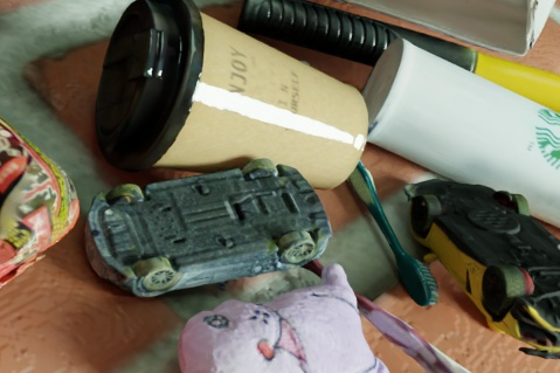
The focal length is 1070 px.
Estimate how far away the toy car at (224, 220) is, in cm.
51.0
